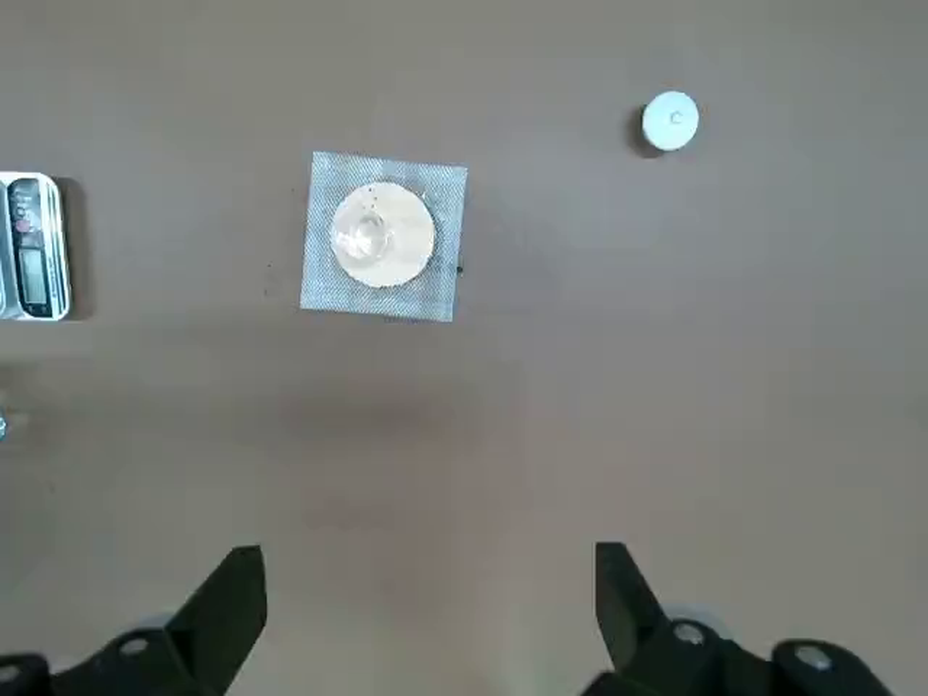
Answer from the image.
The white cap near column 672, row 115 is roughly 5.0 cm across.
The distance between the camera and the white cap near column 672, row 115 comes out to 51.7 cm.
